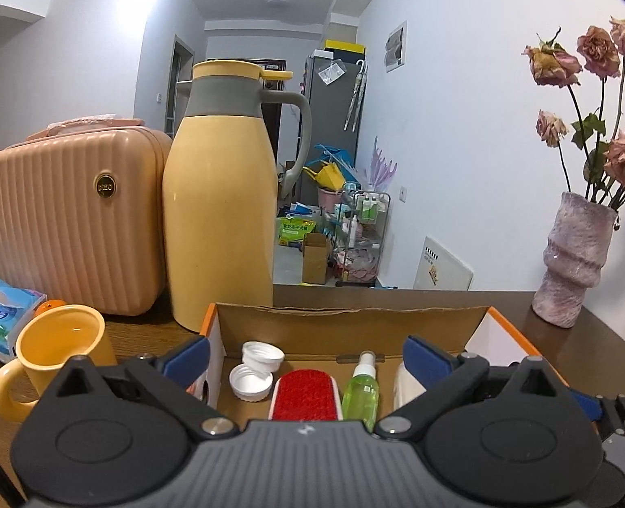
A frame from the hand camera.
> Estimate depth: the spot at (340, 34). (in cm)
287.9 cm
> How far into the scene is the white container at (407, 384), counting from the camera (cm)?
24.9 cm
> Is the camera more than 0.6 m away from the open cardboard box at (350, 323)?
no
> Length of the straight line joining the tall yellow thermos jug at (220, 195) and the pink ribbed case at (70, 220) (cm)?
19.1 cm
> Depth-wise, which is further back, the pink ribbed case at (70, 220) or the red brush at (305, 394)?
the pink ribbed case
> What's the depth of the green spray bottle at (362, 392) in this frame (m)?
0.247 m
